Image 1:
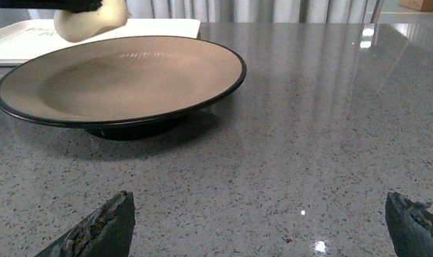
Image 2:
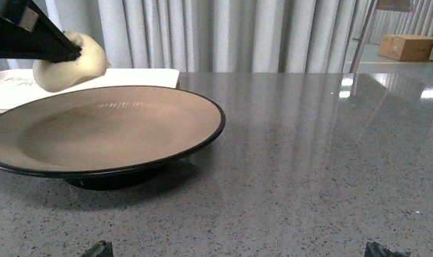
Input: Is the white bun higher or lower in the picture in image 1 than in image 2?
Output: higher
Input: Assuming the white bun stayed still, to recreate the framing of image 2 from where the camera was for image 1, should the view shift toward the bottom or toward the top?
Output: toward the top
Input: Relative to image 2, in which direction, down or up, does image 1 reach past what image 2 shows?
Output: down
